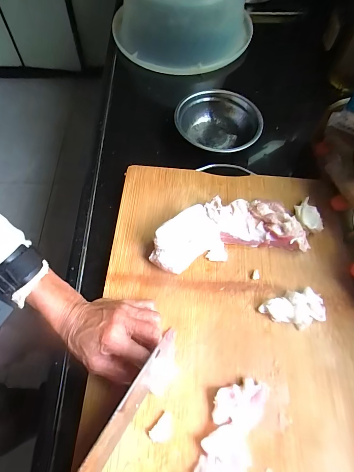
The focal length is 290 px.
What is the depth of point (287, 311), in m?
0.353
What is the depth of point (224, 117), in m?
0.501
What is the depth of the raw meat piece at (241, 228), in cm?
39.8
